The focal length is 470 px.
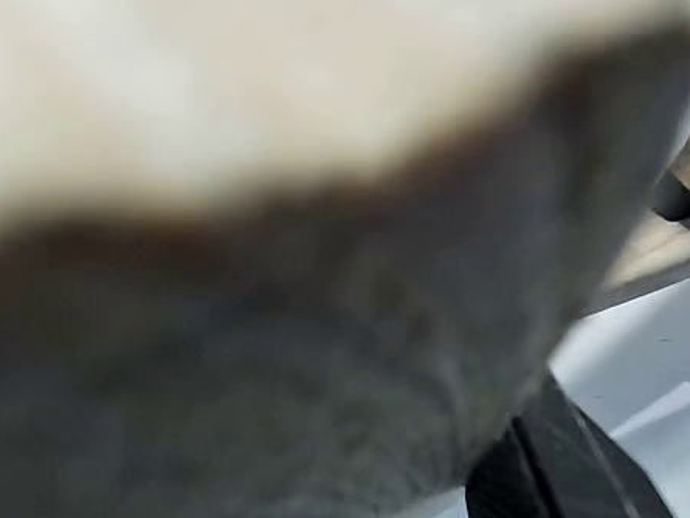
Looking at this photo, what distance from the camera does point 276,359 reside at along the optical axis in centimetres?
4.2

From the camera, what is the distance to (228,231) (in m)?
0.037

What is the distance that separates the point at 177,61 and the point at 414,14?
0.020 metres

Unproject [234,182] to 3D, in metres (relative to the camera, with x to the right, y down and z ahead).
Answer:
(-0.008, -0.006, 0.037)

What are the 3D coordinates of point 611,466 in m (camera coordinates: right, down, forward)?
(0.033, 0.026, 0.055)

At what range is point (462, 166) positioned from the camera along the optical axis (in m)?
0.038

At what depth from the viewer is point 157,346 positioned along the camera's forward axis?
3.9cm

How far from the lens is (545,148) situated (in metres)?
0.037

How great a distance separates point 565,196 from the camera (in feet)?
0.134

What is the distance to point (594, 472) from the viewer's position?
0.055 m

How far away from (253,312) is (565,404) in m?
0.047

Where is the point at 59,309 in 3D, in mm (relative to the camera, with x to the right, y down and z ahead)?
(-21, 4, 35)

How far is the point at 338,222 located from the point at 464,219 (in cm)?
1.1

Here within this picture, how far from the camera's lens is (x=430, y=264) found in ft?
0.144

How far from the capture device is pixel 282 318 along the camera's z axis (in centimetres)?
4.1

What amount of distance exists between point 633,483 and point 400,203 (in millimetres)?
46

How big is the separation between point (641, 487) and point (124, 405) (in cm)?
5.9
